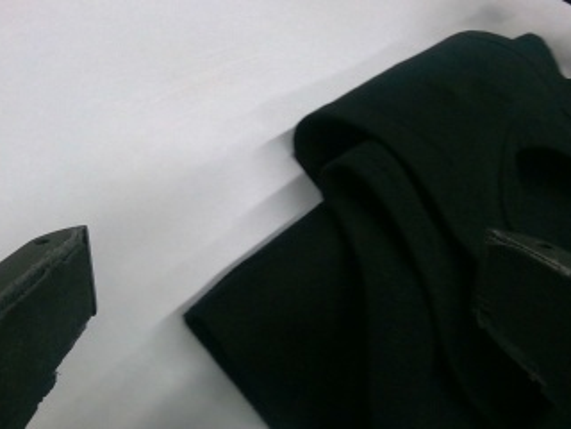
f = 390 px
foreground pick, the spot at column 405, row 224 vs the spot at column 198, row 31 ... the spot at column 405, row 224
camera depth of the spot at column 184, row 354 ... 0.127 m
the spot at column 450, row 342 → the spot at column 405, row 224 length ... 0.045 m
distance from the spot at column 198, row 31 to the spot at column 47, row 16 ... 0.084 m
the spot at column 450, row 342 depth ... 0.145 m
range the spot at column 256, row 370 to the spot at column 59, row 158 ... 0.115 m
